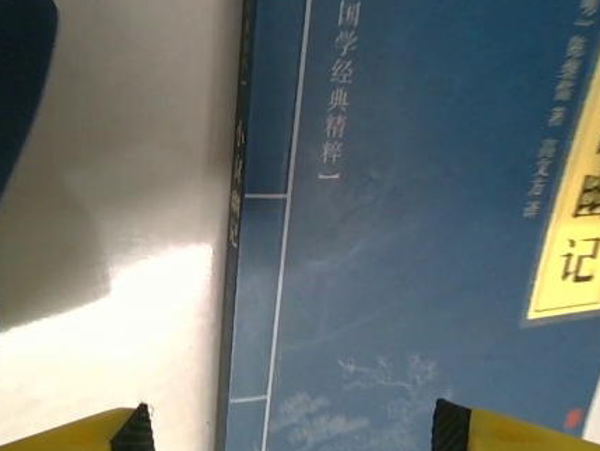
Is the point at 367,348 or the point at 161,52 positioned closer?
the point at 161,52

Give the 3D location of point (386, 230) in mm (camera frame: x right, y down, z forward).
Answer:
(20, 1, 127)

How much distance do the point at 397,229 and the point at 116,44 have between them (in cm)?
7.2

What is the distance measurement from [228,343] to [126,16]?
2.80 inches

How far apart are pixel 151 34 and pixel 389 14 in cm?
4.6

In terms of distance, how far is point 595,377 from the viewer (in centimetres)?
18.6

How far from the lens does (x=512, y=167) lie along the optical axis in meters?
0.136

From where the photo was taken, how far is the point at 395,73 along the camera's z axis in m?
0.114

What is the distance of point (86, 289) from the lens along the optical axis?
10.9 centimetres

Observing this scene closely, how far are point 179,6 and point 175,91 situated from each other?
1.5 cm

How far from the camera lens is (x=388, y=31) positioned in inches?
4.34

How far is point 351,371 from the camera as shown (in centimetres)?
14.1

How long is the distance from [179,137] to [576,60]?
96 mm

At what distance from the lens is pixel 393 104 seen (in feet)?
0.382

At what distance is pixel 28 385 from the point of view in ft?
0.365

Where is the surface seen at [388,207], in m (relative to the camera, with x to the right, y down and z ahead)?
(0.020, -0.004, 0.125)

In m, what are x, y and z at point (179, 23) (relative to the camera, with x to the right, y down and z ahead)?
(-0.022, -0.037, 0.099)

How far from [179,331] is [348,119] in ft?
0.193

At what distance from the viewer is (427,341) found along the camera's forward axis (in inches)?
5.82
